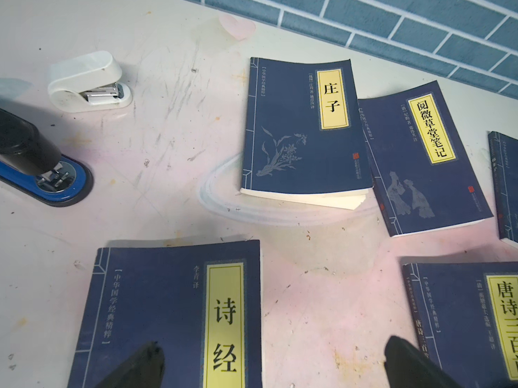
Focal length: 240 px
Question: In 3D, how far are the fingertips from the dark blue book near (176, 296), in centimeters?
Answer: approx. 11.0 cm

Question: sideways and vertical correction to aim the gripper at the small white stapler near (84, 85), in centimeters?
Answer: left: 17.0 cm and up: 8.4 cm

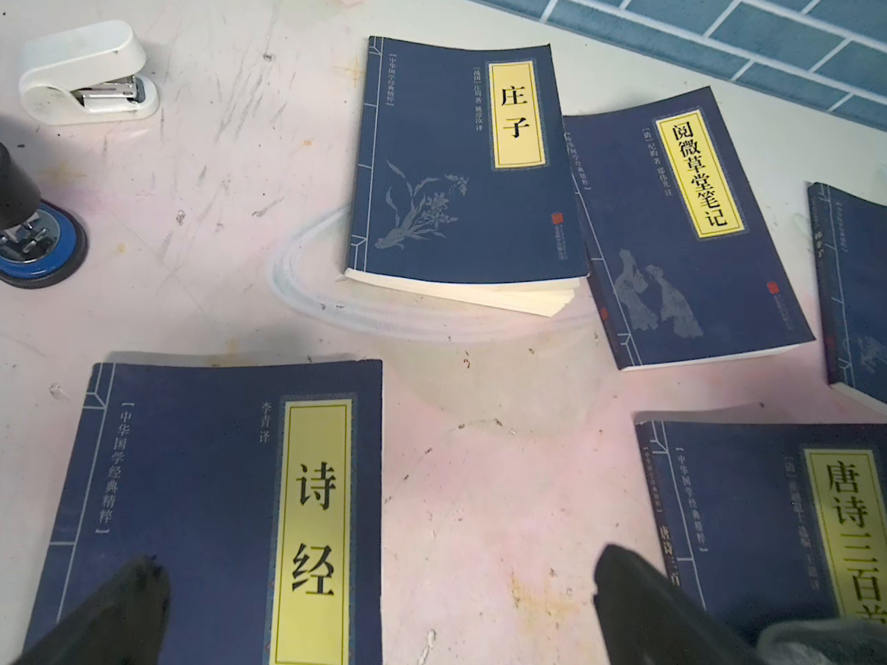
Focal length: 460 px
Question: In 3D, how far are the fingertips from the dark blue book near (225, 473), in centimeters?
Answer: approx. 11.3 cm

Question: sideways and vertical correction to aim the gripper at the small white stapler near (79, 82), in centimeters?
Answer: left: 15.6 cm and up: 7.5 cm

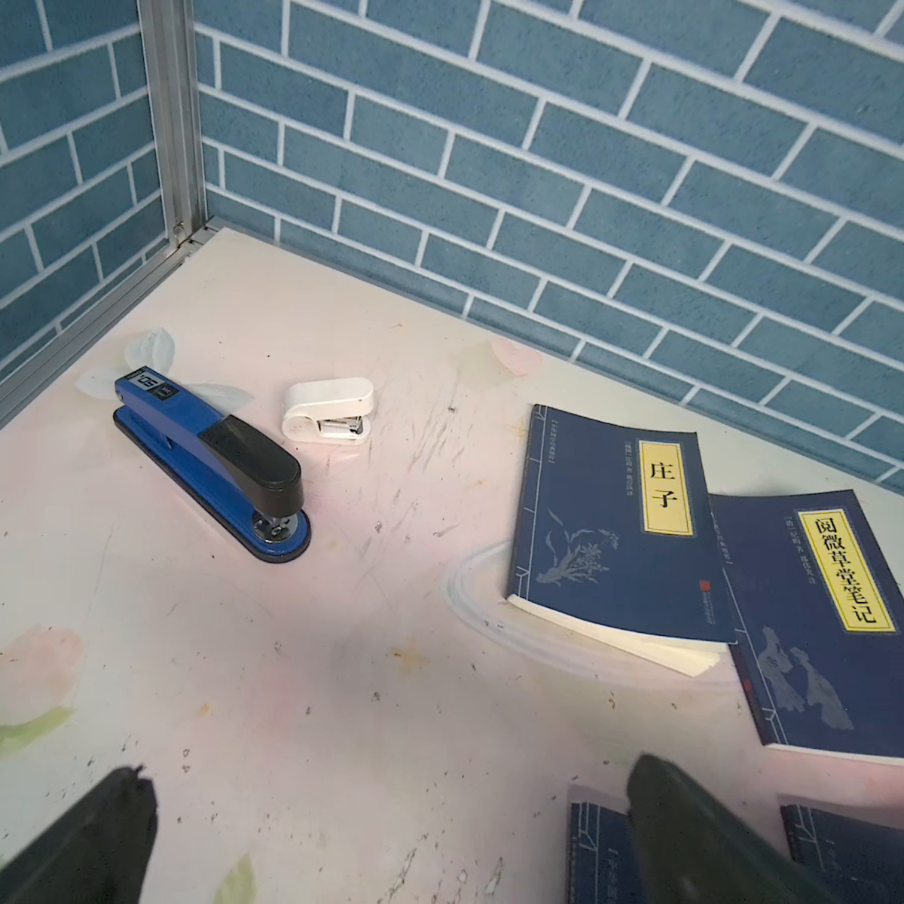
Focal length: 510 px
Question: In 3D, how far are the fingertips from the dark blue book near (831, 654), in centimeters?
Answer: approx. 38.6 cm

